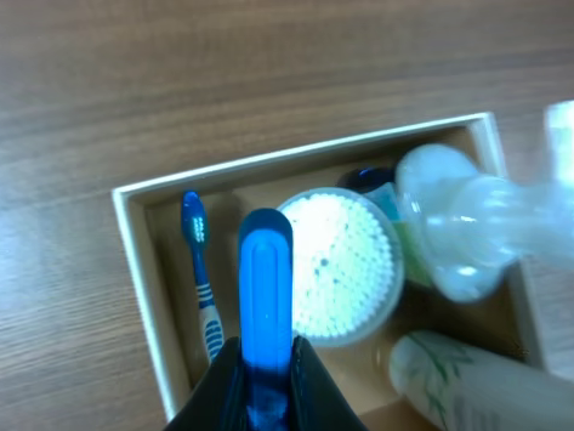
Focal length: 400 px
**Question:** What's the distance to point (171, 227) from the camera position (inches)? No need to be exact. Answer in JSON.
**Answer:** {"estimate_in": 10}

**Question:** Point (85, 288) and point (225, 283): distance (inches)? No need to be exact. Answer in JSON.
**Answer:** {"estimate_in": 4}

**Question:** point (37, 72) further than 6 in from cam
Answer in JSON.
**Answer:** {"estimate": true}

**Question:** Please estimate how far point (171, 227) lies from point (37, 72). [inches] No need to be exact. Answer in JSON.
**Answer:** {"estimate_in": 5}

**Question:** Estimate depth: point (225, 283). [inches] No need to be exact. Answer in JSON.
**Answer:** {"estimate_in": 11}

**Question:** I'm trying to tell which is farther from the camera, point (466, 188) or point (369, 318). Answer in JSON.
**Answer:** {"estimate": "point (369, 318)"}

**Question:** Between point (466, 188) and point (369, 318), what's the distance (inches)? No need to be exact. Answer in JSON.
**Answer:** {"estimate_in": 3}

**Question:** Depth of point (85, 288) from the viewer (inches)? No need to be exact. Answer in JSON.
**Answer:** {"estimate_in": 10}

